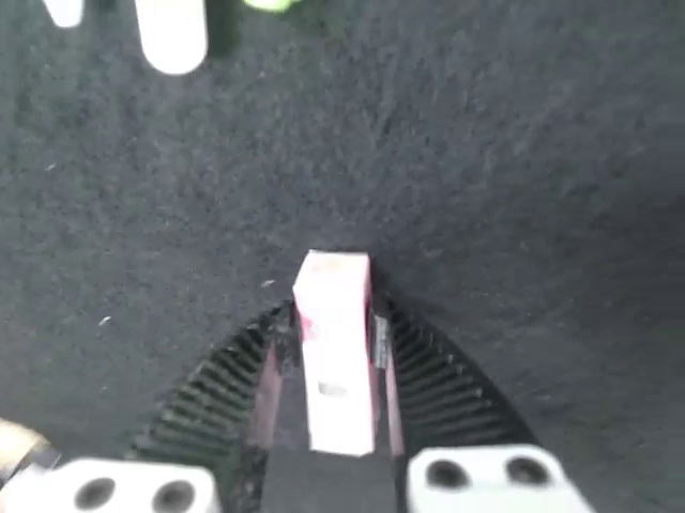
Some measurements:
What's the distance to the spot at (574, 351) from the camera position? I need it in centimetres.
13.3 centimetres

Let me know the depth of the spot at (153, 168). I need it in centimetres.
12.6 centimetres

From the camera's point of view, is the spot at (75, 492) or the spot at (382, 344) farther away?
The spot at (382, 344)

How far does the camera sit from the spot at (269, 257)? I need it in centimetres.
13.6 centimetres

How far from the spot at (269, 257) is the spot at (75, 492)? I need it in centimetres.
7.4 centimetres

